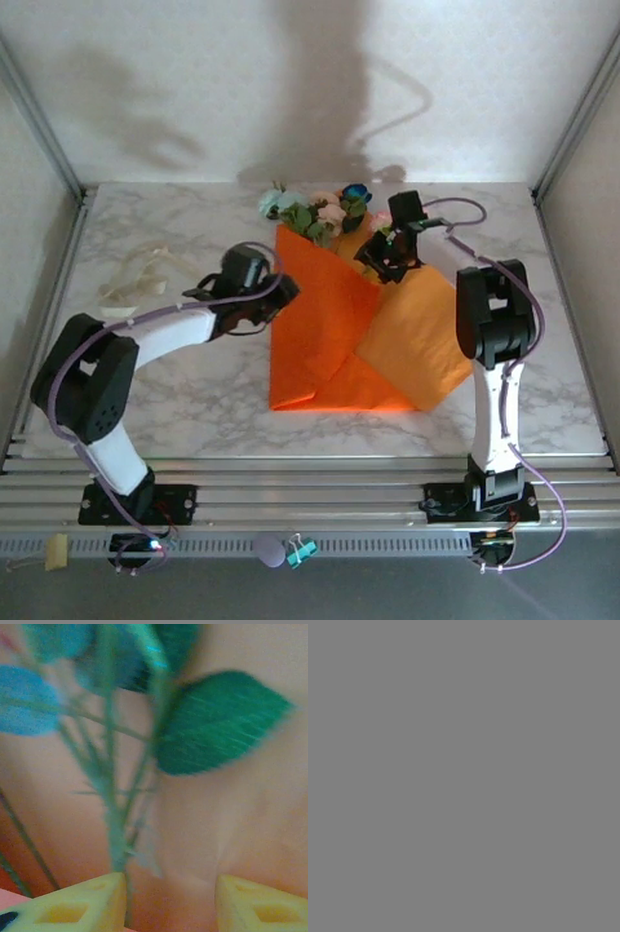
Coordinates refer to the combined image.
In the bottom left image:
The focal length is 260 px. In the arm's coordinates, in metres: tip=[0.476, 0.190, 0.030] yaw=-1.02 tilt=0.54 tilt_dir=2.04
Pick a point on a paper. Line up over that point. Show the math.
Paper: at (269, 811)
Going straight down, the gripper lands at: (188, 866)
Error right in the image ≈ 0.027 m
Error up in the image ≈ 0.032 m
Image right, in the arm's axes = (cos(yaw), sin(yaw)) = (cos(-1.02), sin(-1.02)) = (0.523, -0.852)
Image up, in the arm's axes = (-sin(yaw), cos(yaw)) = (0.852, 0.523)
Move = error right × image right + error up × image up = 0.027 × (0.523, -0.852) + 0.032 × (0.852, 0.523) = (0.041, -0.006) m
New position = tip + move = (0.476, 0.190) + (0.041, -0.006) = (0.517, 0.184) m
Length of the move = √(0.041² + (-0.006)²) = 0.041 m
Lined up to begin with (within 0.02 m)? 0.041 ≥ 0.02, so no
